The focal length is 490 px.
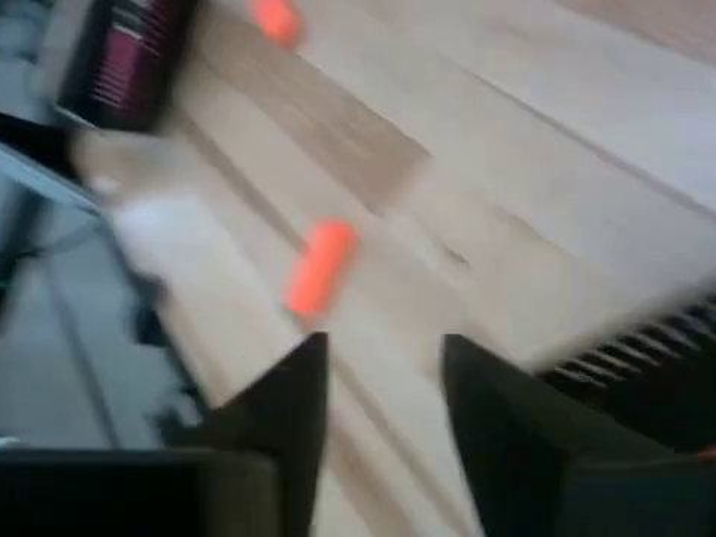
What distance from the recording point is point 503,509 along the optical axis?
0.075 meters

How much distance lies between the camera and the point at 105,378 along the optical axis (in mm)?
2083

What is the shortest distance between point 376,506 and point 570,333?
0.451ft

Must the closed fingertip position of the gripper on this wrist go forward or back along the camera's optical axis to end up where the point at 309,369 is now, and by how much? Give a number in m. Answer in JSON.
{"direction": "back", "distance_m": 0.025}

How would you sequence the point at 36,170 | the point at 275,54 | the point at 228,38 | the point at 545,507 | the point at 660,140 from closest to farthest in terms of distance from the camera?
the point at 545,507, the point at 660,140, the point at 275,54, the point at 228,38, the point at 36,170

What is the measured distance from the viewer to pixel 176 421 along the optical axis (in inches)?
13.38

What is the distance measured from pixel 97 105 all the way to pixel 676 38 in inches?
17.54

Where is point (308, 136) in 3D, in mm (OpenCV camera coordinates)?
(-33, -86, 317)

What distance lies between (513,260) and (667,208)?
0.208ft

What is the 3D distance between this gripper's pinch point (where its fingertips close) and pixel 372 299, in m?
0.165

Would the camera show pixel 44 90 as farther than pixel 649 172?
Yes

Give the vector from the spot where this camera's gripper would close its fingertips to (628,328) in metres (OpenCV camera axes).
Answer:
(0.102, 0.005, 0.088)

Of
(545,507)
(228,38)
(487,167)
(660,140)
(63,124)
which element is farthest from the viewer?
(63,124)

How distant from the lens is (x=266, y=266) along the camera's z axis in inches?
12.97

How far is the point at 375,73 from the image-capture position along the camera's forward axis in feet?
0.951

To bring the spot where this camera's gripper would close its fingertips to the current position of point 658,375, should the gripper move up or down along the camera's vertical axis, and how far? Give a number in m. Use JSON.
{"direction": "down", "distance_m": 0.021}

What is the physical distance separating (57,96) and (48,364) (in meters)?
2.463

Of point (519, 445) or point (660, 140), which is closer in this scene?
point (519, 445)

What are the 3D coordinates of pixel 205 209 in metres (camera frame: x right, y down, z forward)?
(-0.121, -0.046, 0.377)

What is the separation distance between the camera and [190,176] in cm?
39.5

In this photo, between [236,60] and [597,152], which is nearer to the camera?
[597,152]

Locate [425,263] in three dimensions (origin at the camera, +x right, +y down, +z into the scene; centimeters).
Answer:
(3.5, -0.3, 25.6)

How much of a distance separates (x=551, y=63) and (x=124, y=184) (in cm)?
39.2

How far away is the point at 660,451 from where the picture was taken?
0.060 meters

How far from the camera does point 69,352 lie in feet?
7.569

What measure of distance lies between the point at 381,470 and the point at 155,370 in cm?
22.5

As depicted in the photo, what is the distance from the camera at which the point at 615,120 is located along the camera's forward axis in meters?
0.209
